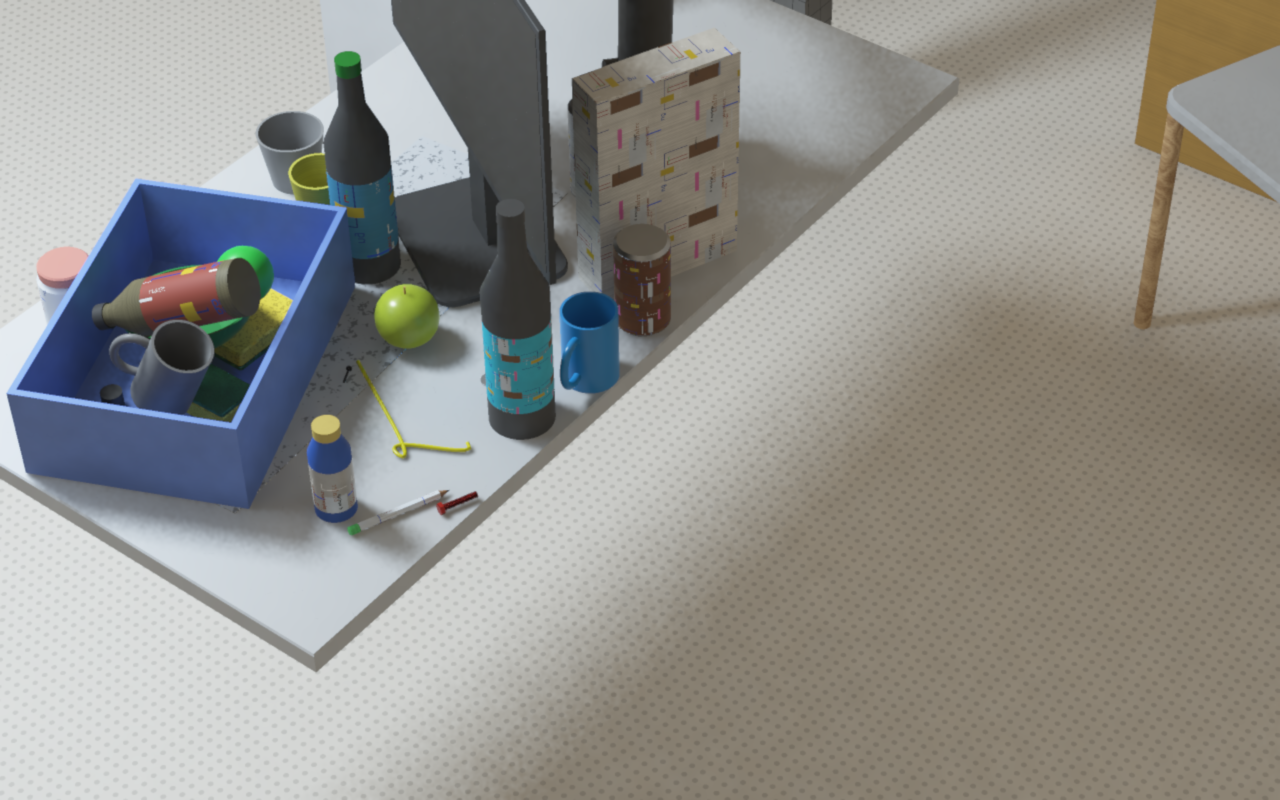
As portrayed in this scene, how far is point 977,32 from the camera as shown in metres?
4.792

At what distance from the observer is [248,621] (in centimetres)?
266.4

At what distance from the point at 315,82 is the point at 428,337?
1871 millimetres

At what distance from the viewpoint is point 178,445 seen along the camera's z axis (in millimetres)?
2724

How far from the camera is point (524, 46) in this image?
8.679 ft

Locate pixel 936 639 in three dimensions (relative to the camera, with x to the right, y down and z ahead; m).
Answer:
(0.429, 0.346, 3.687)

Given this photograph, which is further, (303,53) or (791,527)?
(303,53)

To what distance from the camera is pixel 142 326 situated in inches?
110.90

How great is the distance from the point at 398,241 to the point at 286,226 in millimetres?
138

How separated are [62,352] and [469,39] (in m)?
0.573

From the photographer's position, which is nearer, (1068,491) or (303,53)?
(1068,491)

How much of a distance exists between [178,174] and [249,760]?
1.345m

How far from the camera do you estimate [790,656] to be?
366.6 cm

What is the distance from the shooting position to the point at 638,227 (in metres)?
2.924

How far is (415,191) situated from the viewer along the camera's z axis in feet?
10.346

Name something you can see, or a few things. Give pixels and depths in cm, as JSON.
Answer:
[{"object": "box", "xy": [658, 153], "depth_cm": 290.9}, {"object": "mug", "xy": [167, 366], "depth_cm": 274.1}]

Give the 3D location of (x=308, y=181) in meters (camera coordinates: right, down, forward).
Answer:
(-0.401, -0.264, 3.085)
